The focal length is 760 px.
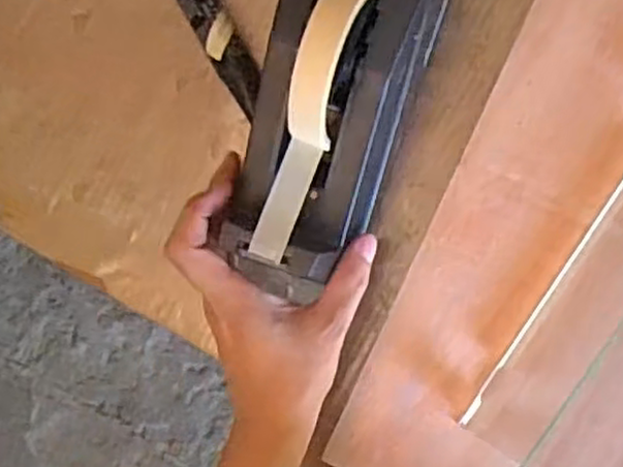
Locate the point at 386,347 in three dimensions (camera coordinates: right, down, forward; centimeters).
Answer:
(4.9, 7.4, 47.3)

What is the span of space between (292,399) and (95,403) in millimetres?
1010

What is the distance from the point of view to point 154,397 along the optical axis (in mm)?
1314

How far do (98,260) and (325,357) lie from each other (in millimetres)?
183

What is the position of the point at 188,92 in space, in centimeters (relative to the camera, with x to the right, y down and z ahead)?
(-7.8, -8.9, 51.3)

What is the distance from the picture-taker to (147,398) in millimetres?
1316

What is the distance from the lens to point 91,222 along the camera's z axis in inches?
20.53

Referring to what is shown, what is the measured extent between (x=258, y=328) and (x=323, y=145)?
4.12 inches

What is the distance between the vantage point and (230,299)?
0.413m

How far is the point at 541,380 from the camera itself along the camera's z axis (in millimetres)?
460

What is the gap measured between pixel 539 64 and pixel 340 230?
0.161 metres

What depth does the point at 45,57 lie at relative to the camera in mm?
528

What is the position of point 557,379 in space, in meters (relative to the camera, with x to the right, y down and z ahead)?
(0.156, 0.093, 0.460)

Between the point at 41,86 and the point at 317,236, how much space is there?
0.231m

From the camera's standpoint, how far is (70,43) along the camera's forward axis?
52.5 cm

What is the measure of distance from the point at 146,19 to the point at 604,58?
0.289 meters

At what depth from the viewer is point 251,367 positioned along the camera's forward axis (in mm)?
416

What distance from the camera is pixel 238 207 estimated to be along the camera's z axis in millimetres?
429
